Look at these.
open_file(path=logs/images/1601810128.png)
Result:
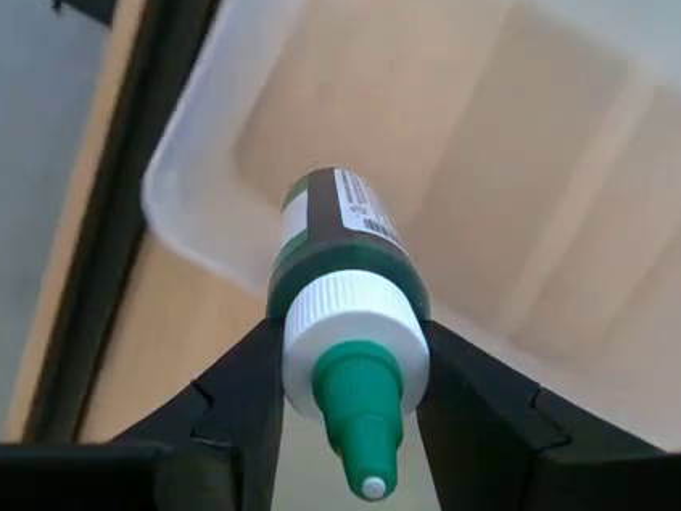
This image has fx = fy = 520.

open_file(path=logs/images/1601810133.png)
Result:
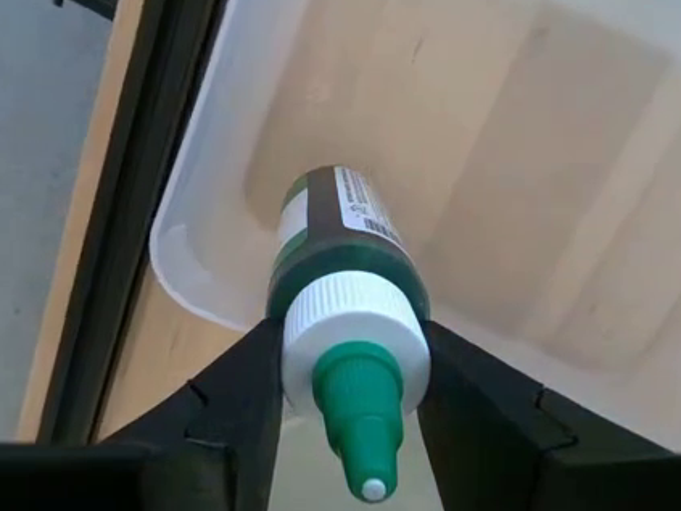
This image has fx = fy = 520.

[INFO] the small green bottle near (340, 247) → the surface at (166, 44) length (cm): 11.7
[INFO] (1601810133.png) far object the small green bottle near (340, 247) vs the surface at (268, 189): surface at (268, 189)
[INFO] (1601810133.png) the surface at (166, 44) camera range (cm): 17.1
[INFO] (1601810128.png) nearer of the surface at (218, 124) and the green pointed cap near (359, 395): green pointed cap near (359, 395)
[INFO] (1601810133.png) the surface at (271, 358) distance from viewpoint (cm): 8.5
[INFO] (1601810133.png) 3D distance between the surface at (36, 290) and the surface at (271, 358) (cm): 127.2
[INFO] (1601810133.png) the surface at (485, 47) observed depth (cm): 17.7
